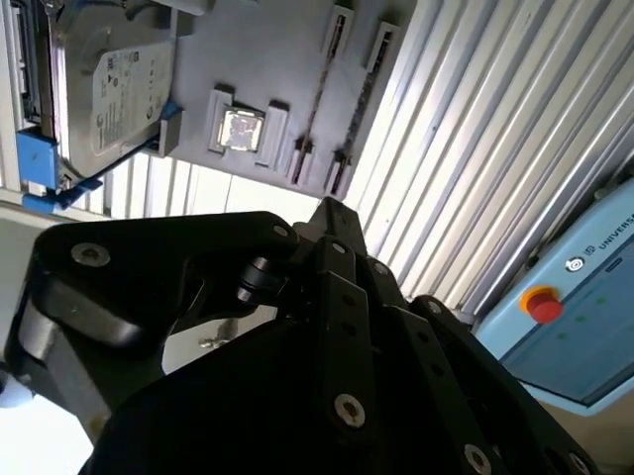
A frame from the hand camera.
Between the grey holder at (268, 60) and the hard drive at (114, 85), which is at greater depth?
The grey holder.
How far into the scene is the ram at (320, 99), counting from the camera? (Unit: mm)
~327 millimetres.
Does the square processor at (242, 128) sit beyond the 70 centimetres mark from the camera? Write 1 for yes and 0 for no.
0
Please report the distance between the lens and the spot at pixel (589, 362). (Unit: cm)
~44.3 centimetres.
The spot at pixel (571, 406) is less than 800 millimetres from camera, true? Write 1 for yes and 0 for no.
1
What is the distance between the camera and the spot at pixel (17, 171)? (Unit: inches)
~14.8 inches.
